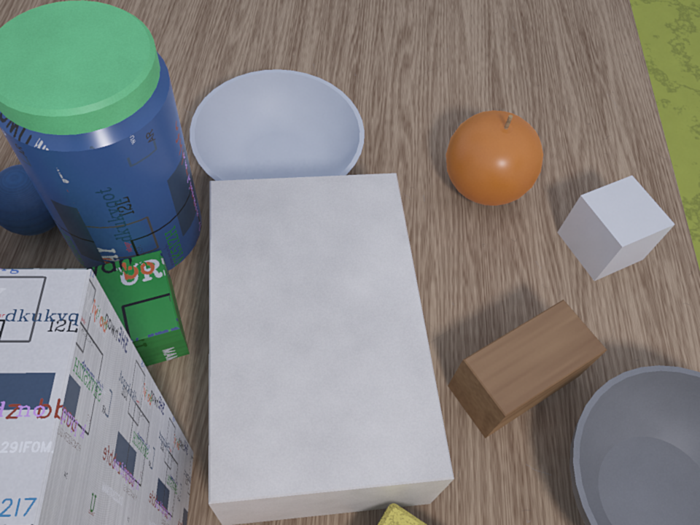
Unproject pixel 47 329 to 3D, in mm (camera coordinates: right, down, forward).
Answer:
(-75, 17, 155)

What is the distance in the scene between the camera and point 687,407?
1.115 ft

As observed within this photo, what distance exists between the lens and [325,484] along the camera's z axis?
26.8 centimetres

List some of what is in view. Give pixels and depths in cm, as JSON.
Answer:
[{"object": "ball", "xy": [22, 204], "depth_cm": 35.7}, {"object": "box", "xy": [317, 352], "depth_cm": 29.8}]

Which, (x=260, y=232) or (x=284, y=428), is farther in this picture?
(x=260, y=232)

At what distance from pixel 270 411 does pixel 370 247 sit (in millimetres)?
101

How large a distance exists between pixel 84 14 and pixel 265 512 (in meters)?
0.245

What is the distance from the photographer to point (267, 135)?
0.440 m

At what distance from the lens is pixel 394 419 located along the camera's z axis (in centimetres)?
28.4

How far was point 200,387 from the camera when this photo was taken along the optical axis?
0.347 metres

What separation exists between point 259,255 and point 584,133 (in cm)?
28.1

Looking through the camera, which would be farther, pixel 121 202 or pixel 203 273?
pixel 203 273

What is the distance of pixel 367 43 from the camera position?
503 millimetres

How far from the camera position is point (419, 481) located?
271 millimetres

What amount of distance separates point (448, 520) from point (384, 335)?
103 mm

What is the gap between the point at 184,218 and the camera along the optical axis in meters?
0.357

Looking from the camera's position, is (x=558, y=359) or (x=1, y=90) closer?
(x=1, y=90)

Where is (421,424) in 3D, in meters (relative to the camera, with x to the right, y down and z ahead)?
(0.033, 0.073, 0.284)
